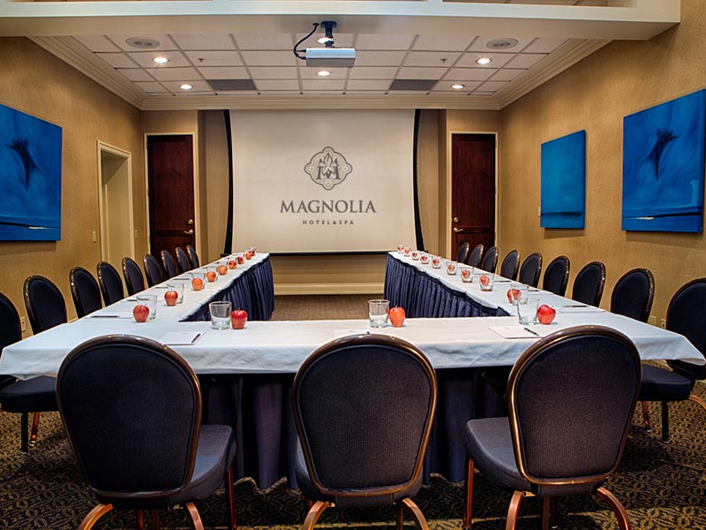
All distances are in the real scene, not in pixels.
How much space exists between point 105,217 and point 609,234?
6535 millimetres

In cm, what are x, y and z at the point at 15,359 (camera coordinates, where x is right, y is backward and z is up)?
(-132, -207, -37)

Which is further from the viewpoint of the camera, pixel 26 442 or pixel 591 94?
pixel 591 94

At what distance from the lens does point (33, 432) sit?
9.59 ft

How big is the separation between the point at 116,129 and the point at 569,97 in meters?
5.87

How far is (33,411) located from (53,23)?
3.32 meters

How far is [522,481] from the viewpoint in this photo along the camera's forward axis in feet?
5.42

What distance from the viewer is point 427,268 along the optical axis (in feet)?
18.1

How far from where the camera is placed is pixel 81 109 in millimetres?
6169

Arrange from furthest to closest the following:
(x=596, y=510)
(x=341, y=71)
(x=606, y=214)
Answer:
(x=341, y=71)
(x=606, y=214)
(x=596, y=510)

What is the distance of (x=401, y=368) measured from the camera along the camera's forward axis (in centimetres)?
149

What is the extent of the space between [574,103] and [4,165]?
19.2 ft

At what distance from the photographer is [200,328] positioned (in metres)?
2.47

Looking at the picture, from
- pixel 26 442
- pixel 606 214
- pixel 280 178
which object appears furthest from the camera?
pixel 280 178

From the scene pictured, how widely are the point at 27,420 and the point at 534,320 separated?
2723mm

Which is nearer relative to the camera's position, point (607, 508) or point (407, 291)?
point (607, 508)

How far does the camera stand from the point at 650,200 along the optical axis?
15.5 ft

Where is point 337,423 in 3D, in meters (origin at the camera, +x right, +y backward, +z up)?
(-0.04, -1.52, -0.45)

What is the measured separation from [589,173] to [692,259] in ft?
6.21

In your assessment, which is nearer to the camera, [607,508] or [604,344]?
[604,344]

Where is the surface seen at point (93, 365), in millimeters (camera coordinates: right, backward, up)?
(-702, -1440, -272)

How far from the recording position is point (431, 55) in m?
6.20

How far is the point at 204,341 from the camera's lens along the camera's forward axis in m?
2.17
